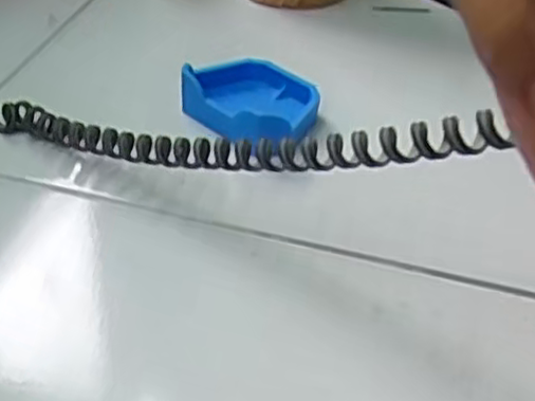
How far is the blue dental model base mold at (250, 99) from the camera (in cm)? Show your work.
Endpoints: (180, 98), (320, 98)
Actual size ≈ 8.0 cm
Size in the image = 320 − 180 = 140 px
Focal length ≈ 720 px
Depth = focal length × actual size / size in the image = 720 × 8.0 / 140 = 41.1 cm
